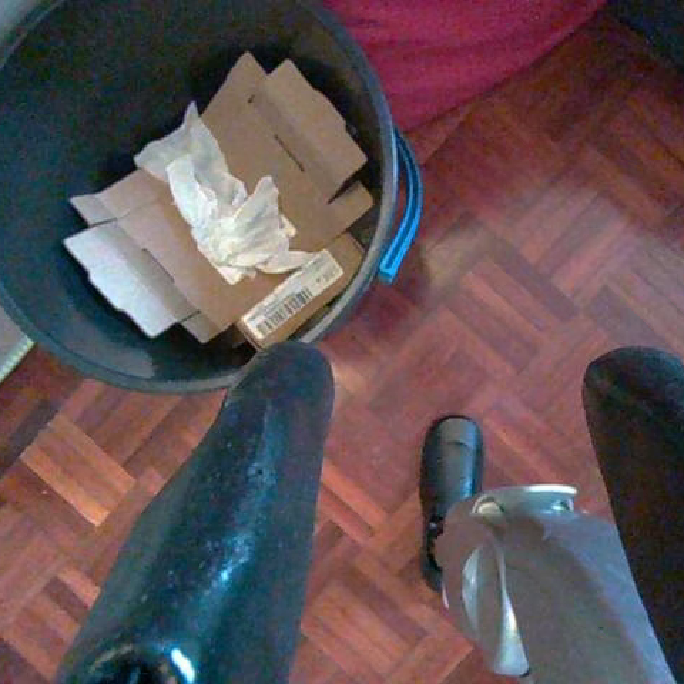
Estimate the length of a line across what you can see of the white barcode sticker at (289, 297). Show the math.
Physical span ≈ 9.1 cm
Opposite edges: (251, 330), (335, 260)
Span in pixels = √((335 − 251)² + (330 − 260)²) = 109 px
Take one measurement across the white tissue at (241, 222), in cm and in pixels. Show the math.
Physical span ≈ 15.0 cm
Opposite edges: (174, 131), (278, 272)
Span in pixels = √((278 − 174)² + (272 − 131)²) = 175 px
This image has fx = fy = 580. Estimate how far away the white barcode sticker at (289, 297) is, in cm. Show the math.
Depth = focal length × physical span ÷ span in pixels = 580 × 9.1 ÷ 109 = 48.4 cm
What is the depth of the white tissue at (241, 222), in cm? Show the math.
Depth = focal length × physical span ÷ span in pixels = 580 × 15.0 ÷ 175 = 49.7 cm
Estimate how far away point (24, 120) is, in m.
0.40
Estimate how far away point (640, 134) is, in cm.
64.6
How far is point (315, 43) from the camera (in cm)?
39.9
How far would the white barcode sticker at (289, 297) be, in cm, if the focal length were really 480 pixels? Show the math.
Depth = focal length × physical span ÷ span in pixels = 480 × 9.1 ÷ 109 = 40.1 cm
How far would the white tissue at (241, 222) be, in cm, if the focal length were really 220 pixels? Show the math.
Depth = focal length × physical span ÷ span in pixels = 220 × 15.0 ÷ 175 = 18.9 cm
